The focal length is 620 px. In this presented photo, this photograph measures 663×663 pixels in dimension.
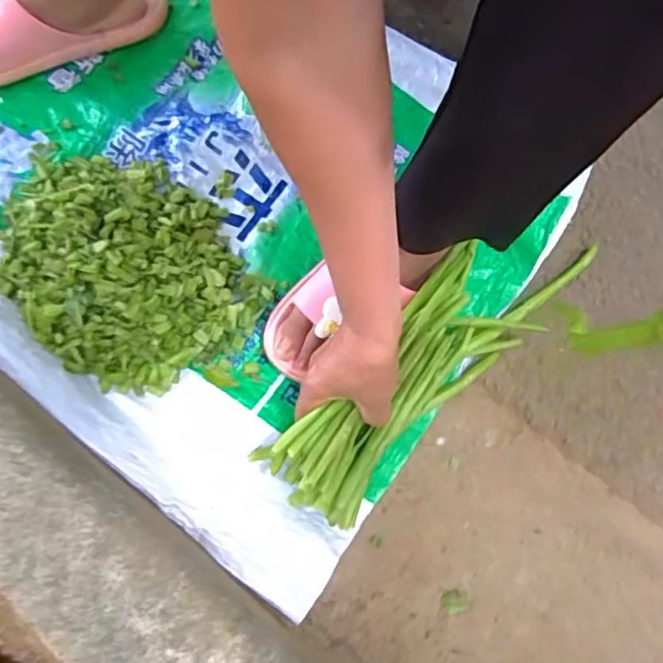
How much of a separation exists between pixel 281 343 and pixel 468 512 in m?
0.222

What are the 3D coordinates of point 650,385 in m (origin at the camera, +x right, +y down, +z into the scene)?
(0.299, 0.051, 0.577)

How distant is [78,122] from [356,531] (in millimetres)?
472

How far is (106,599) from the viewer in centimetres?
38.7

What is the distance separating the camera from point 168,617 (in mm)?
386

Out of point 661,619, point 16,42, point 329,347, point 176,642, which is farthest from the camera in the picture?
point 16,42

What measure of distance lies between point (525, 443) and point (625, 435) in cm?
9.3

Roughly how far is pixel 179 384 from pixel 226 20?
13.12 inches

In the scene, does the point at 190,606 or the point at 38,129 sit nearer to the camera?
the point at 190,606

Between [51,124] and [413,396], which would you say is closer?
[413,396]

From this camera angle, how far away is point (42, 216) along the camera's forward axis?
21.65 inches

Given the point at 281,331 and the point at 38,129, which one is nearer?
the point at 281,331

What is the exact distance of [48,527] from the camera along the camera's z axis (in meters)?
0.398

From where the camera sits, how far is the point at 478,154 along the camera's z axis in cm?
36.1

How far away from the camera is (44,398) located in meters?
0.481

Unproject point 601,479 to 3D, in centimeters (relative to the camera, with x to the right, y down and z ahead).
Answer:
(24.3, 13.4, 55.5)

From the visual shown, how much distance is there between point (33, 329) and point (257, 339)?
19.1cm

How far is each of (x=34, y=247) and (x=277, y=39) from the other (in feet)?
1.117

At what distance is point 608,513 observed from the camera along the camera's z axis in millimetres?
548

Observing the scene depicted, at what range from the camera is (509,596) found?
0.525 metres

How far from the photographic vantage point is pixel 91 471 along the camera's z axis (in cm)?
42.7

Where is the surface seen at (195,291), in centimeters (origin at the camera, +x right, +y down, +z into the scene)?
(-12.2, -3.6, 55.6)

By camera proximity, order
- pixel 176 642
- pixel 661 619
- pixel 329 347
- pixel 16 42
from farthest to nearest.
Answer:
pixel 16 42
pixel 661 619
pixel 329 347
pixel 176 642
